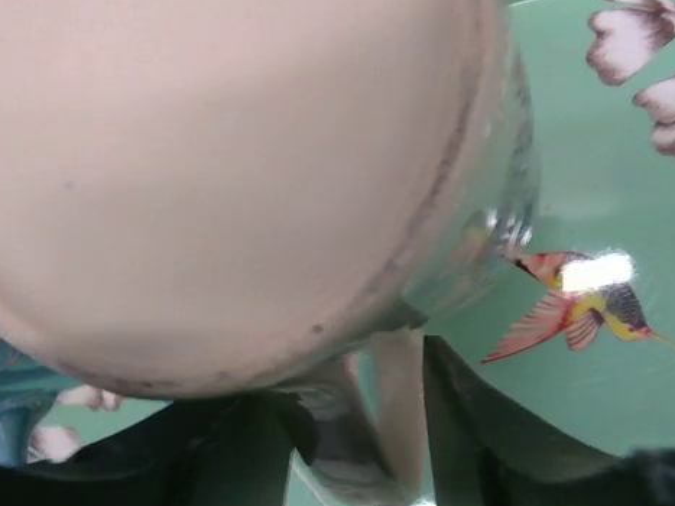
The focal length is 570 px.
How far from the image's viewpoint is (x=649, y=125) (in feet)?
0.556

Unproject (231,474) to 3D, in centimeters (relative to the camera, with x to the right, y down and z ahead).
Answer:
(-1.6, 3.3, 8.4)

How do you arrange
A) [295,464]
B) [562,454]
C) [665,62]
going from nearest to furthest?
[562,454]
[665,62]
[295,464]

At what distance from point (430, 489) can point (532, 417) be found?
0.386 ft

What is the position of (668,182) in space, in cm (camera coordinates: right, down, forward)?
(10.2, -2.2, 16.8)

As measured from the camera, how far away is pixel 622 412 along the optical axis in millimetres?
173

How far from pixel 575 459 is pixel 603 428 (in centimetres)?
12.6

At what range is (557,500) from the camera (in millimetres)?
41

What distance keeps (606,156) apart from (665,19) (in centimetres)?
4.4

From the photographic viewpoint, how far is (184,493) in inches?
2.53

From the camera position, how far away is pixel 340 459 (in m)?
0.121

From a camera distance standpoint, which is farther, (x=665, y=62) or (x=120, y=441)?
(x=665, y=62)

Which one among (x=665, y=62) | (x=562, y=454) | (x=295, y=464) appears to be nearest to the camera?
(x=562, y=454)

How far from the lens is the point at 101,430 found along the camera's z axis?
0.233 meters

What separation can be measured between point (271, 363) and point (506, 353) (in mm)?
128

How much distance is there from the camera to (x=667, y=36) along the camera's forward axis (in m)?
0.168

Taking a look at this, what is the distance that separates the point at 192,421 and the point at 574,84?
153 mm

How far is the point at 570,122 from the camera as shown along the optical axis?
17.7 centimetres

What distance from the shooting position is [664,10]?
0.551 feet

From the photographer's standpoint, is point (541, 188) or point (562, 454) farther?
point (541, 188)

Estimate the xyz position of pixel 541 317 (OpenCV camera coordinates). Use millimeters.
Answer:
(66, 21, 180)

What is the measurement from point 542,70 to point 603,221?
0.052 meters

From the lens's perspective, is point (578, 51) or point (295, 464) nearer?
point (578, 51)
